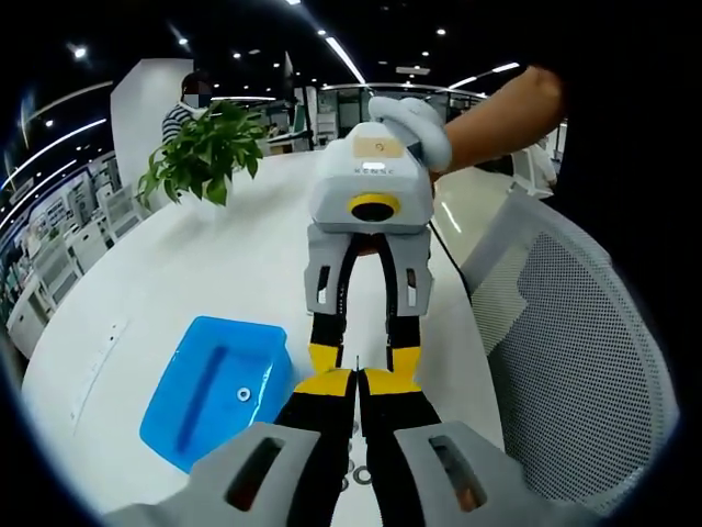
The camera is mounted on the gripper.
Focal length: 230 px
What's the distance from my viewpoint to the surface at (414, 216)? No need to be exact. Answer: The camera is 13 cm from the surface at (414, 216).
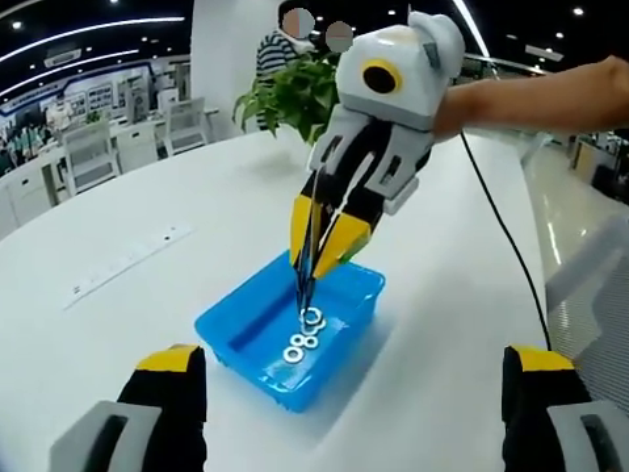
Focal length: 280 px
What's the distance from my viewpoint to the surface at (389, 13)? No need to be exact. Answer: The camera is 366 cm from the surface at (389, 13).
